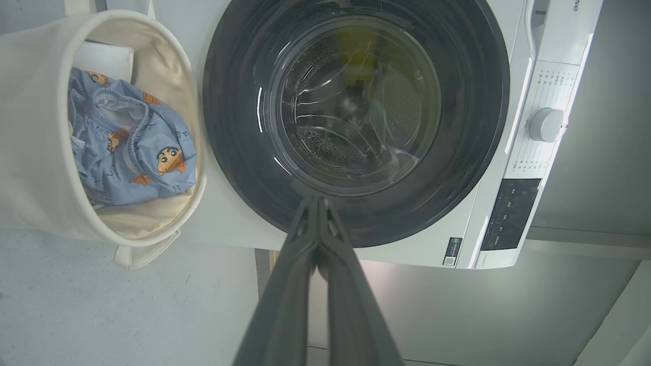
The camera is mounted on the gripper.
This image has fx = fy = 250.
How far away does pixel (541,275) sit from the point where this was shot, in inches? approx. 54.0 in
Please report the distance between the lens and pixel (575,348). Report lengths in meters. approx. 1.488 m
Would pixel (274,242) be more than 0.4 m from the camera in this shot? yes
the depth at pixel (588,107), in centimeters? approx. 109.7 cm
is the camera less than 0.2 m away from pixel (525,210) no
